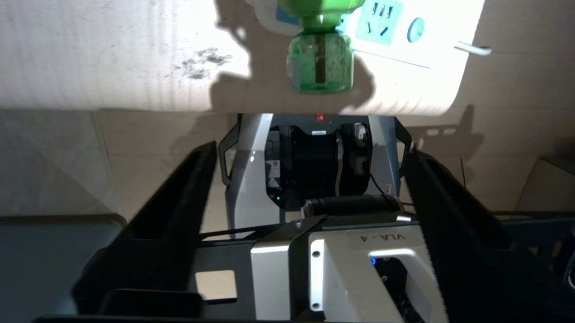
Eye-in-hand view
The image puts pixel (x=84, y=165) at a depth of 1.050 meters.
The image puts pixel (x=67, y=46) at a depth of 0.268 meters.
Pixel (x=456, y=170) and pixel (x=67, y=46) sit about 1.290 meters from each other.
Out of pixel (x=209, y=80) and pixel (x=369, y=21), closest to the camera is pixel (x=369, y=21).
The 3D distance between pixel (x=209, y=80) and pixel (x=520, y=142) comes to 1.307 meters.
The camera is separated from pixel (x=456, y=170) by 1.191 meters.
